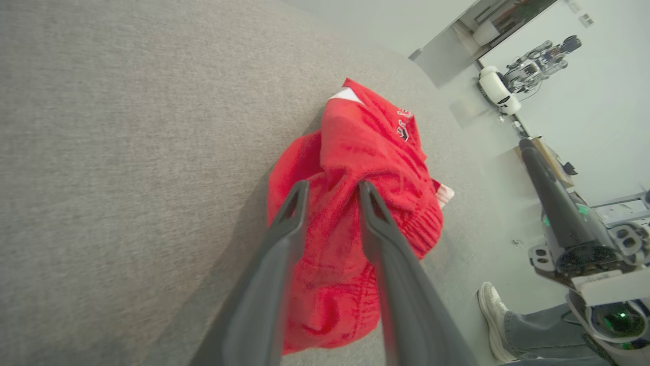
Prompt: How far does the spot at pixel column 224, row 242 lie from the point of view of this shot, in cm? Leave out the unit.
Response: 14.6

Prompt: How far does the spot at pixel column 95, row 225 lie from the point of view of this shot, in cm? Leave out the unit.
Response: 11.3

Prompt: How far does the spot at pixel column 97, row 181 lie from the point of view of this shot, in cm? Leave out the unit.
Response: 11.9

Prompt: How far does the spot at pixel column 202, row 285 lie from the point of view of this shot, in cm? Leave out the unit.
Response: 13.1

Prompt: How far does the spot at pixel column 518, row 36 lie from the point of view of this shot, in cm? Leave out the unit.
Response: 287.7

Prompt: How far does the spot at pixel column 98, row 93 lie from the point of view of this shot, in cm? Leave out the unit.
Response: 13.5

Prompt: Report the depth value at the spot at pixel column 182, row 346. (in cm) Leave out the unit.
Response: 11.6

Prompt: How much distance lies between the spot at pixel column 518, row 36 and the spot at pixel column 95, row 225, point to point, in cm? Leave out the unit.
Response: 404.2

